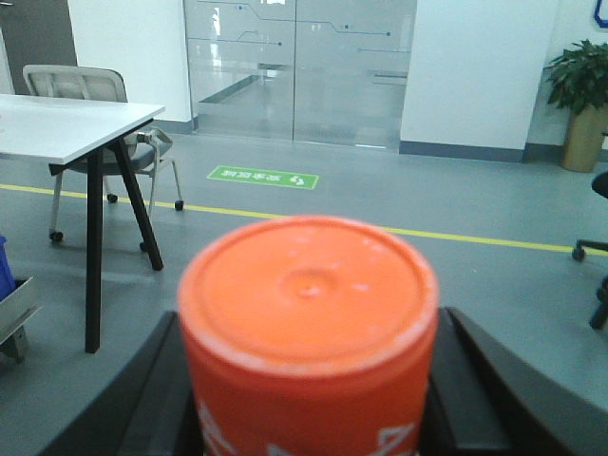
- farther from lens, the orange capacitor at 310,294 or the grey office chair at 76,85: The grey office chair
- the point at 597,286 z distance from camera: 2.14 m
- camera depth of the point at 313,294: 0.08 m
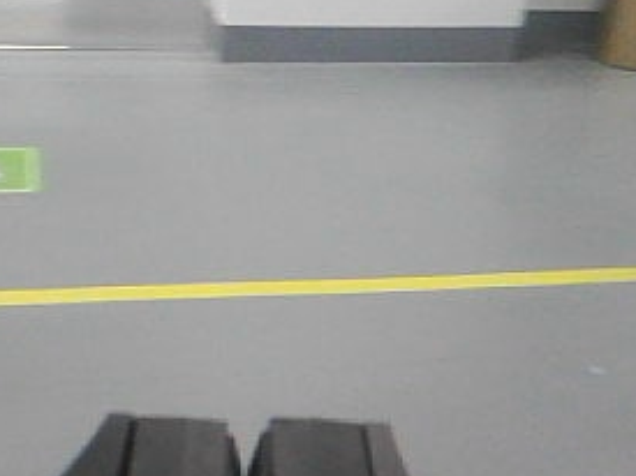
- farther from lens, the point at 463,70 or the point at 156,102: The point at 463,70
- the point at 95,98 z distance from camera: 3.06 m
- camera depth of the point at 322,93: 3.28 m
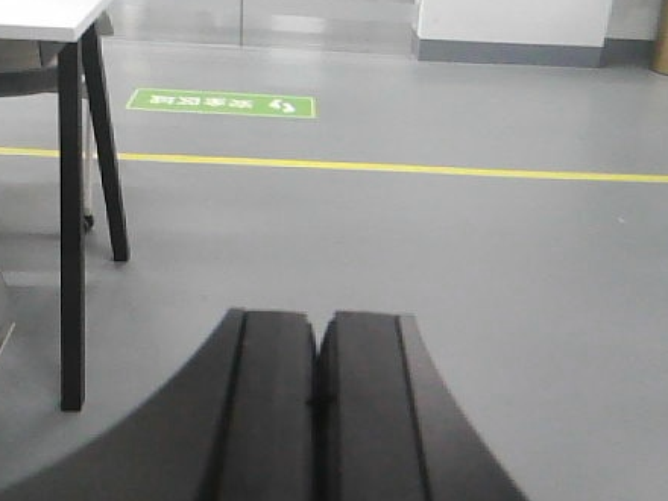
- farther from lens, the point at 144,125 or the point at 199,76: The point at 199,76
- the point at 211,448 z distance from camera: 0.08 m
- camera depth of the point at 47,29: 1.04 m
